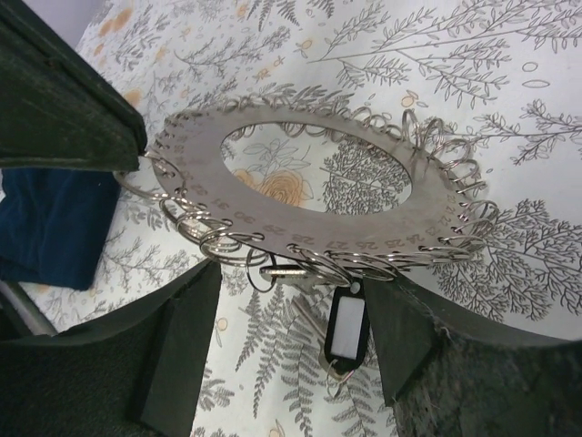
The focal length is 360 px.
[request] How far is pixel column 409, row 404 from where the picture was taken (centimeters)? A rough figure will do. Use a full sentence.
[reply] Relative to the camera, pixel column 409, row 404 sits at a depth of 9 centimeters.
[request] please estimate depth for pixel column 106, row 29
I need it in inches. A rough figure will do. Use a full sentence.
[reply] Pixel column 106, row 29 appears at a camera distance of 20 inches.
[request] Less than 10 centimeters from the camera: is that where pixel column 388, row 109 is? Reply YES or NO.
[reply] NO
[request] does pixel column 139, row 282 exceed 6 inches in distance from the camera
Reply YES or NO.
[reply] YES
